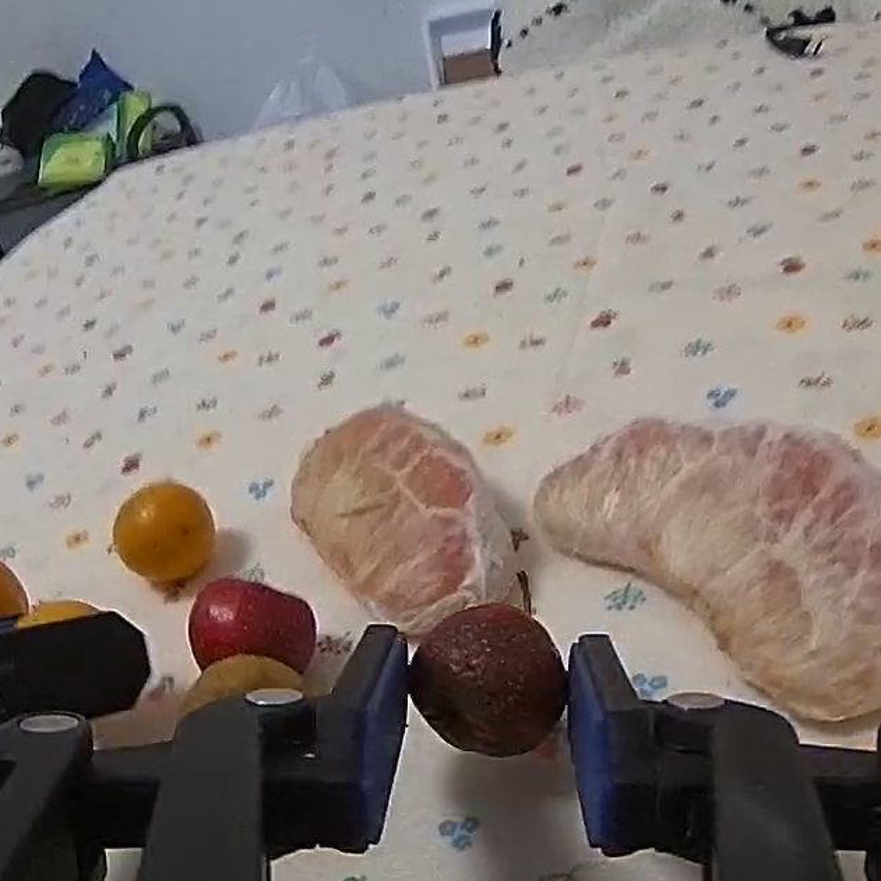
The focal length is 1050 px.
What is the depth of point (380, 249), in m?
0.368
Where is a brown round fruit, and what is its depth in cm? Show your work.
Pixel: (483, 669)
Endpoints: (442, 622), (538, 742)
Apparent span = sqrt((538 - 442)^2 + (742 - 622)^2) = 154 px
Real span: about 2.0 cm
Distance = focal length * real span / apparent span = 1050 * 2.0 / 154 = 13.6 cm
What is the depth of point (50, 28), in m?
1.818
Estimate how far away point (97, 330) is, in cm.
38.0
